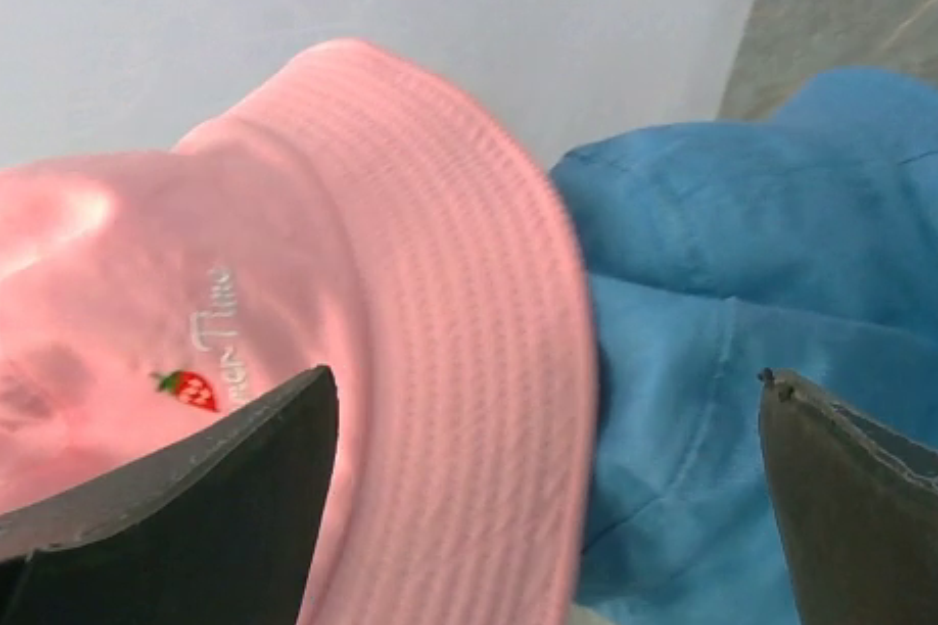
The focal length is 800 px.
True or false: from the camera, it is false that the pink hat at pixel (354, 221) is left of the blue hat at pixel (889, 242)?
=> False
Seen from the camera, which direction should I sweep my arm to get from the blue hat at pixel (889, 242) over to the pink hat at pixel (354, 221): left or right?
=> Left
